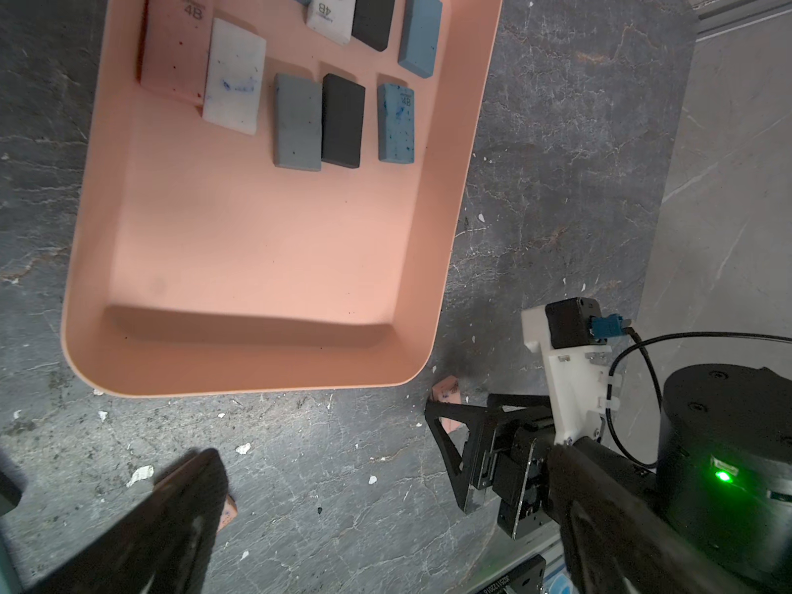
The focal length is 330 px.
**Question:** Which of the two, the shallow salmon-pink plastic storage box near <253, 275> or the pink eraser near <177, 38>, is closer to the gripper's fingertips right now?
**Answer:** The shallow salmon-pink plastic storage box

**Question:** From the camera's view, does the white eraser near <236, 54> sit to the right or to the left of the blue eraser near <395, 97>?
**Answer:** Left

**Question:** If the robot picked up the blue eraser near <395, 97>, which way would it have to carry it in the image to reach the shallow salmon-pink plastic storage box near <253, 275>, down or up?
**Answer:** Down

